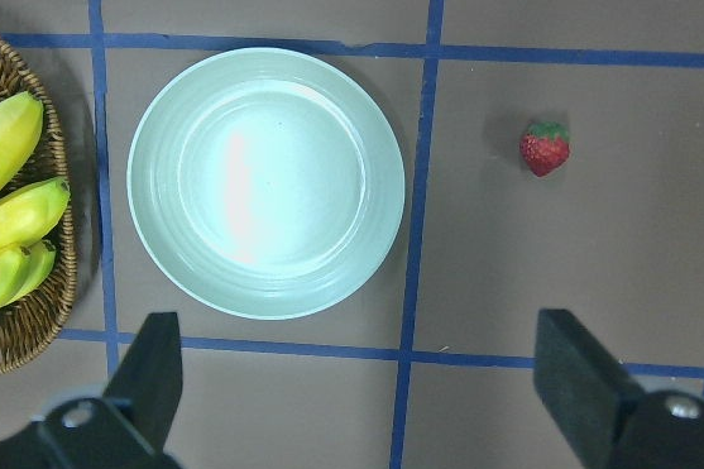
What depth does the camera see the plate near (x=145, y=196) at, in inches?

about 17 in

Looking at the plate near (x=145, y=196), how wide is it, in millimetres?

about 196 mm

